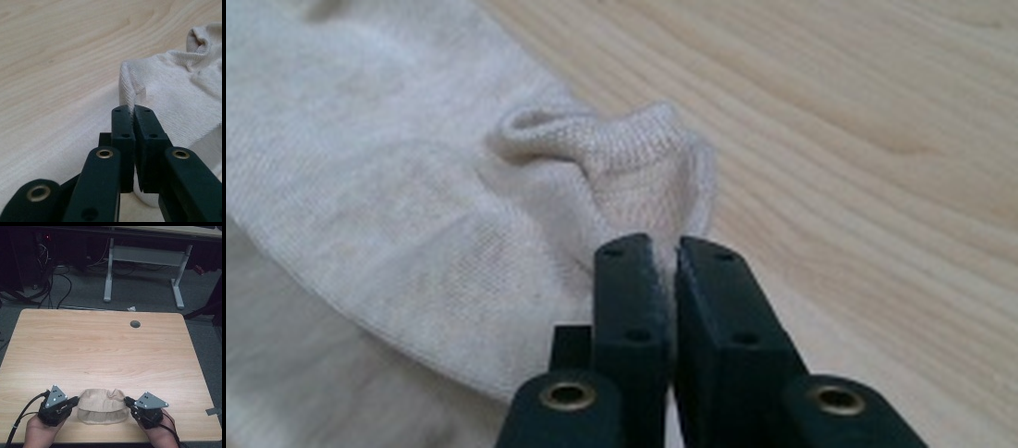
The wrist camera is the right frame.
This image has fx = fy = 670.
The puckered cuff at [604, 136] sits 0.112 m from the camera.
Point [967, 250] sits 0.199 m from the camera.
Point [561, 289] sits 0.102 m from the camera.
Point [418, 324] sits 0.098 m from the camera.
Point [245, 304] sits 0.157 m from the camera.
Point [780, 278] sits 0.185 m from the camera.
